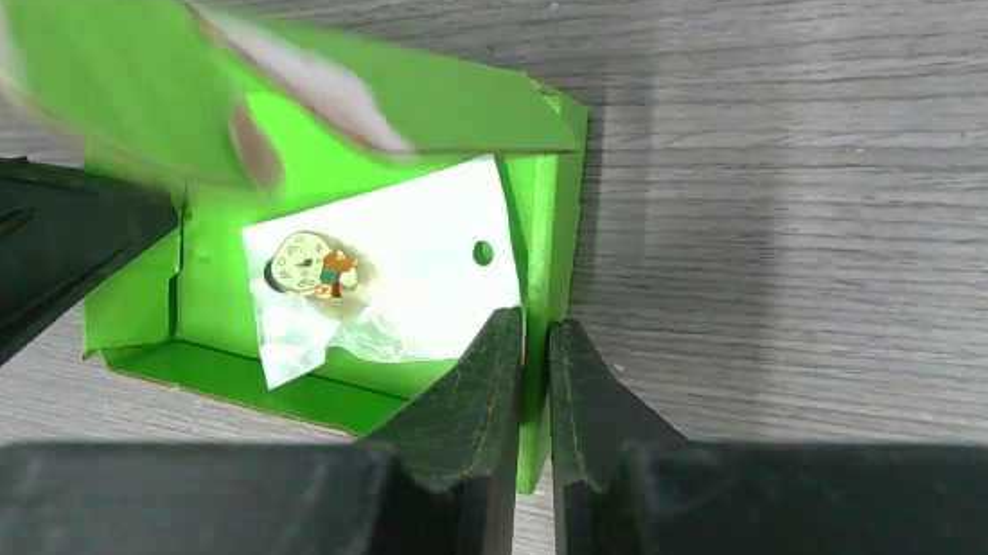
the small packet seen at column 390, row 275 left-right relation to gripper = left
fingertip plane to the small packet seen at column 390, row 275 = 22 mm
